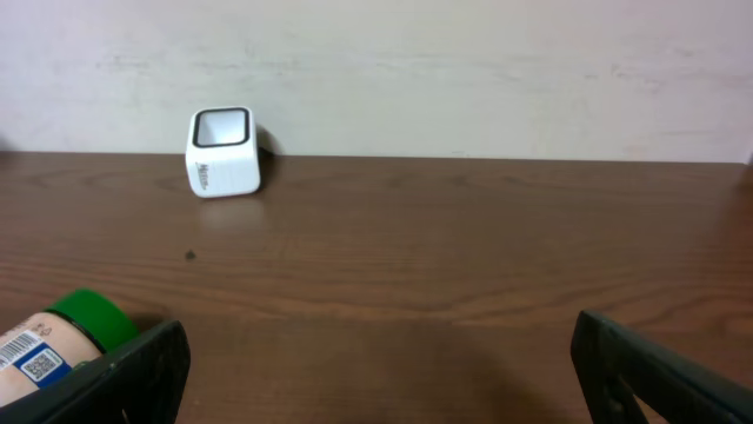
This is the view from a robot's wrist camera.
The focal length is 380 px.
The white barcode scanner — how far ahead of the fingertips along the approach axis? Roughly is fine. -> About 15 inches.
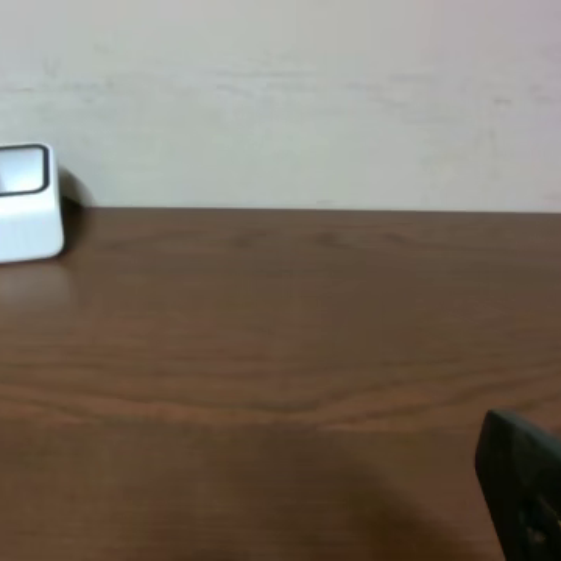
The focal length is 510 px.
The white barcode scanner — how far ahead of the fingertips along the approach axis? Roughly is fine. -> About 15 inches.
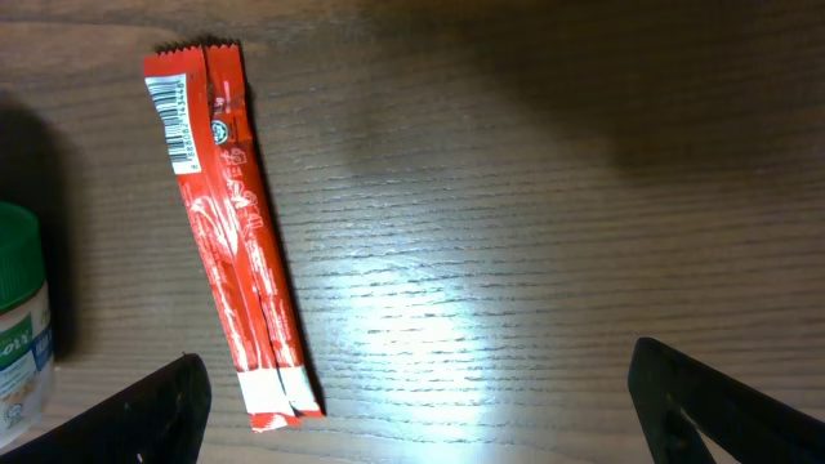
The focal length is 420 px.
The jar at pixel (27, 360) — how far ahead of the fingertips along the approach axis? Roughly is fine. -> About 2 inches.
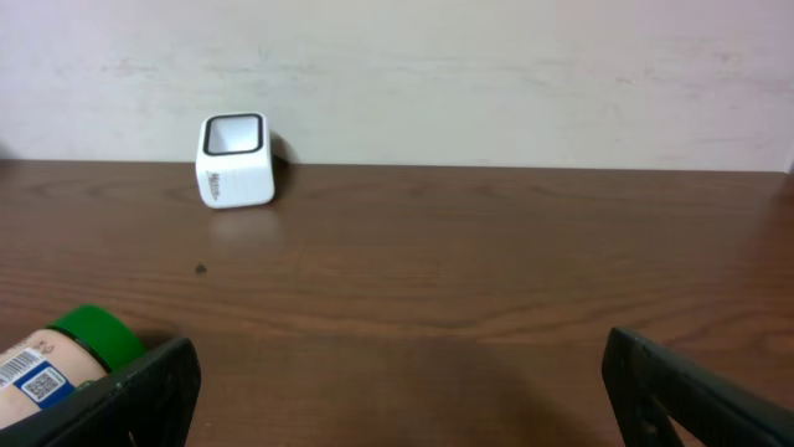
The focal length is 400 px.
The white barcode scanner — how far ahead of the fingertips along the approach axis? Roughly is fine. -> About 15 inches.
